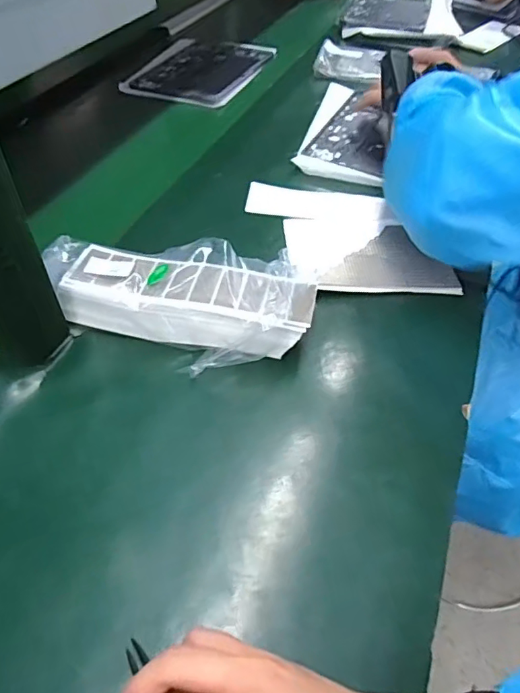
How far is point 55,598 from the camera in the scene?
0.327 meters

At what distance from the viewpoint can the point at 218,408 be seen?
0.431 meters

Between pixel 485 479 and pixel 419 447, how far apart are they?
285 mm

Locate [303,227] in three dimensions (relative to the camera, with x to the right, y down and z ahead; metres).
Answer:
(0.050, -0.136, 0.589)

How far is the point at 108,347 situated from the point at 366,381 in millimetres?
233

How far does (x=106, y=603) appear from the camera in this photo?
325 mm

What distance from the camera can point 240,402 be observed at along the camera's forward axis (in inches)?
17.16

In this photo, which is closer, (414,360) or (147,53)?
(414,360)

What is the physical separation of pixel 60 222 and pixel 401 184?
37.6cm

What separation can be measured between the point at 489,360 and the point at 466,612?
60.6cm

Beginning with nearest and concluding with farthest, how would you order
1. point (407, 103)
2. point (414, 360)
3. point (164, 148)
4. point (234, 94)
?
1. point (414, 360)
2. point (407, 103)
3. point (164, 148)
4. point (234, 94)

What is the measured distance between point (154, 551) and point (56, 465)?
0.103 metres

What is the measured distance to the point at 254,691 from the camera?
24.0 cm

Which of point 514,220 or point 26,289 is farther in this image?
point 514,220

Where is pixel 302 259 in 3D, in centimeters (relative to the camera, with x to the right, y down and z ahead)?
(4.6, -9.4, 55.1)

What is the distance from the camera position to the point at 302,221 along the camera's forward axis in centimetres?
59.6

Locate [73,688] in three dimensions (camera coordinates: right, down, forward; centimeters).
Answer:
(-10.8, 19.7, 29.5)

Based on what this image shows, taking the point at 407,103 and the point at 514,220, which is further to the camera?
the point at 407,103

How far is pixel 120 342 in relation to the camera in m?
0.466

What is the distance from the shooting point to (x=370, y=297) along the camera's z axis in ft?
1.700

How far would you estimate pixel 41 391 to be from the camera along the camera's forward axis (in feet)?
1.398

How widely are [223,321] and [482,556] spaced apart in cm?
87.6

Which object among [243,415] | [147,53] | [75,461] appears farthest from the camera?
[147,53]
